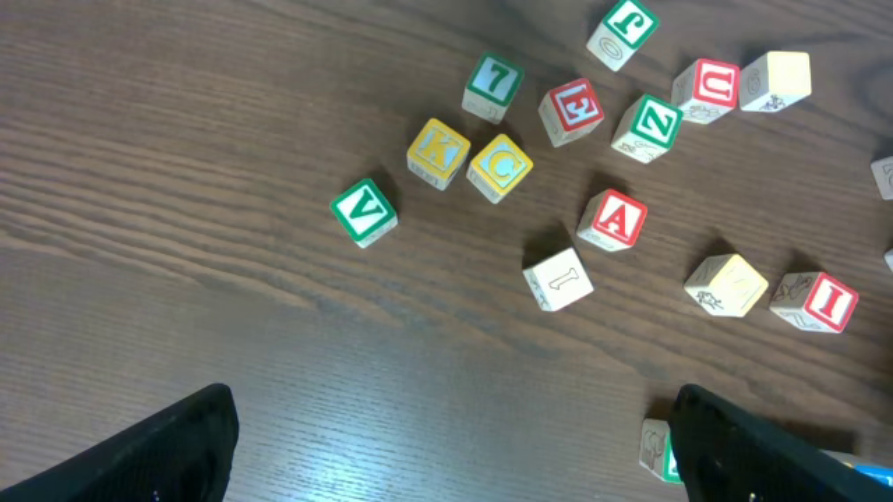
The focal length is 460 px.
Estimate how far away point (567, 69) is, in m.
0.33
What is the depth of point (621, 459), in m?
0.30
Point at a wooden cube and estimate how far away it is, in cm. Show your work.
Position in the image: (727, 286)
Edge pixels: (705, 308), (747, 263)
Size in pixels = √((747 − 705)² + (308 − 263)²) = 62 px
True size ≈ 3.9 cm
Depth = focal length × true size / size in pixels = 460 × 3.9 / 62 = 28.9 cm
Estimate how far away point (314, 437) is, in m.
0.29
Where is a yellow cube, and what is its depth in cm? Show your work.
Position in the image: (500, 166)
Edge pixels: (481, 151), (516, 186)
Size in pixels = √((516 − 481)² + (186 − 151)²) = 49 px
True size ≈ 3.0 cm
Depth = focal length × true size / size in pixels = 460 × 3.0 / 49 = 28.2 cm
